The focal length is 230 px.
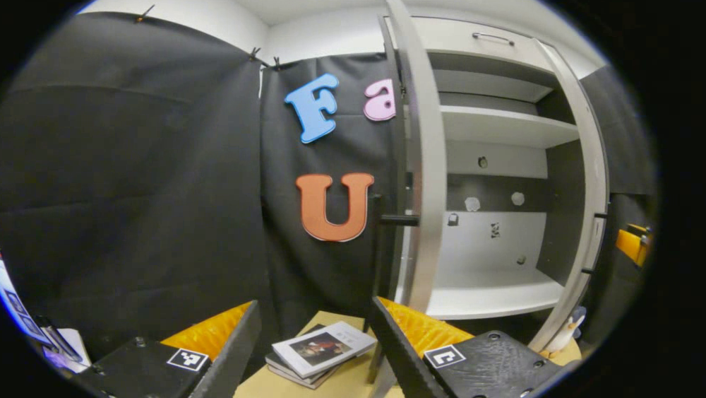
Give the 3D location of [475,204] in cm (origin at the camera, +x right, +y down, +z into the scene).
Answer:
(36.8, 1.7, 60.5)

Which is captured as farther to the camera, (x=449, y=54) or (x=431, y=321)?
(x=449, y=54)

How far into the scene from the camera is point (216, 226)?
0.695 m

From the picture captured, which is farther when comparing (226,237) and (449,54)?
(226,237)

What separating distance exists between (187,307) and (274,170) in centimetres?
74.4

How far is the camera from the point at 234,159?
766 millimetres

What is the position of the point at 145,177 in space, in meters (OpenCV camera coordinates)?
(-0.593, -0.077, 0.447)

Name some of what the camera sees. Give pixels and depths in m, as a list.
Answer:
- cabinet shelves (488, 293): 0.449 m

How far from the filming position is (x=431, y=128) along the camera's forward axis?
5.41 inches

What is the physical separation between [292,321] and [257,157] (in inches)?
37.97

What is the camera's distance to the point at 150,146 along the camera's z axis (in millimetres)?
452

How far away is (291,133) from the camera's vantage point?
3.173ft

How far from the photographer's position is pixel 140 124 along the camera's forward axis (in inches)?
15.98

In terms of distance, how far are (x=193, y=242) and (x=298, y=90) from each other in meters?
0.879

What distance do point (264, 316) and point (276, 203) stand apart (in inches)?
24.56

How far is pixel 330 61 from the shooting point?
0.917 meters

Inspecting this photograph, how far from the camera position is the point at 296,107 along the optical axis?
0.947 meters

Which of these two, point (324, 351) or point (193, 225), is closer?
point (324, 351)
